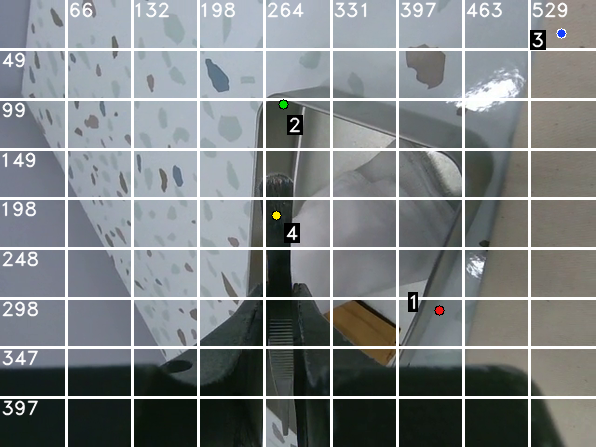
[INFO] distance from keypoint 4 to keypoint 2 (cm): 6.5
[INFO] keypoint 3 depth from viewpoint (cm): 9.9
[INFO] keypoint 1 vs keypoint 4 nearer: keypoint 4
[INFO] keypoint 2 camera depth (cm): 15.2
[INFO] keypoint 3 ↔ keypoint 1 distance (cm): 10.9
